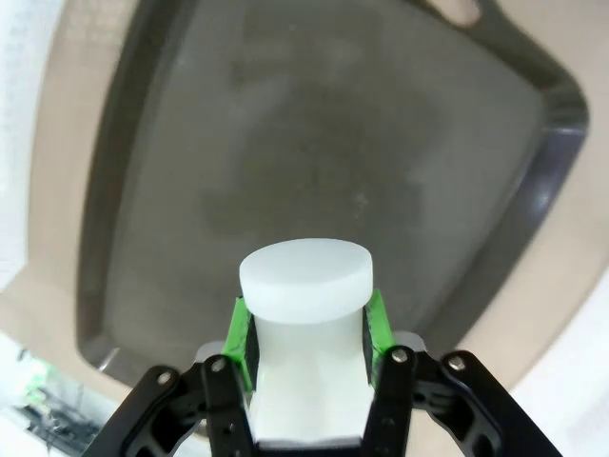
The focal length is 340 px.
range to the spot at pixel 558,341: 26.1 cm
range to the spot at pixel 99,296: 25.1 cm
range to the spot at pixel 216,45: 17.8 cm
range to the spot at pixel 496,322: 25.5 cm
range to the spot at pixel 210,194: 21.9 cm
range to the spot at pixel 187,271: 24.6 cm
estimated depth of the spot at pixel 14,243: 22.7 cm
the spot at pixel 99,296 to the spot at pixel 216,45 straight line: 21.5 cm
